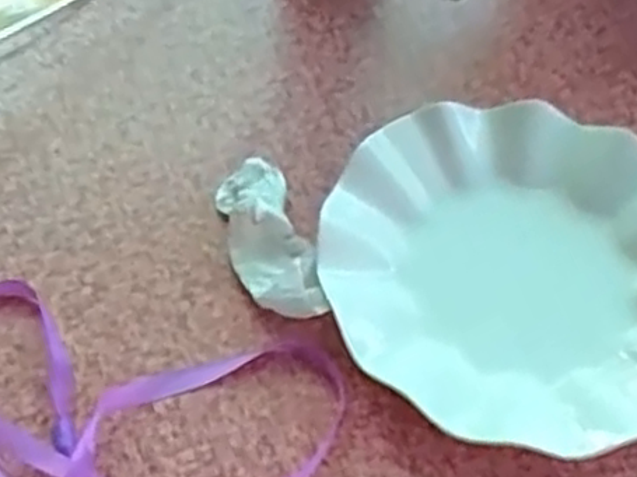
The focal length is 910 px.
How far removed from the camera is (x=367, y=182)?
0.43m

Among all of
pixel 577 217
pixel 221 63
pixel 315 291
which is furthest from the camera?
pixel 221 63

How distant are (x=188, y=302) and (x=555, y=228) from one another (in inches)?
6.96

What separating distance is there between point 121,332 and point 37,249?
62 millimetres

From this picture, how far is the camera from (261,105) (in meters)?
0.49

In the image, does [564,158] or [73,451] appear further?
[564,158]

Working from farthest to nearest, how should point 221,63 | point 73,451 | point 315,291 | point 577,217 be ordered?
1. point 221,63
2. point 577,217
3. point 315,291
4. point 73,451

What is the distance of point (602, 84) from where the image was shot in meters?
0.50

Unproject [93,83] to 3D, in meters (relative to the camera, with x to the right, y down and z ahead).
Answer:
(-0.120, -0.083, 0.488)

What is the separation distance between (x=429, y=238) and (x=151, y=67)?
18.5 centimetres

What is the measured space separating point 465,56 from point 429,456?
0.790ft

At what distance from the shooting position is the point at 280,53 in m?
0.51

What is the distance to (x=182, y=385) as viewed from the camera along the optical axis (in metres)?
0.39

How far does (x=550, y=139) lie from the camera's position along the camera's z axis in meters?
0.45

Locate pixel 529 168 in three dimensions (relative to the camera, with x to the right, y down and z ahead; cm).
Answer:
(10.4, -3.5, 44.7)

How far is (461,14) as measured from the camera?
0.54 meters

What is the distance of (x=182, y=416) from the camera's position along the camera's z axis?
37.8 centimetres

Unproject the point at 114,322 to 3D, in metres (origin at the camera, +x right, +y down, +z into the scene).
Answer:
(-0.091, 0.037, 0.405)

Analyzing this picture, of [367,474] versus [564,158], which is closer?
[367,474]

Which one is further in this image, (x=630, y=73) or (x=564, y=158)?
(x=630, y=73)

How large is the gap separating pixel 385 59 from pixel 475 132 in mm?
83

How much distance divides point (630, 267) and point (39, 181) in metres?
0.29

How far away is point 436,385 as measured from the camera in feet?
1.23
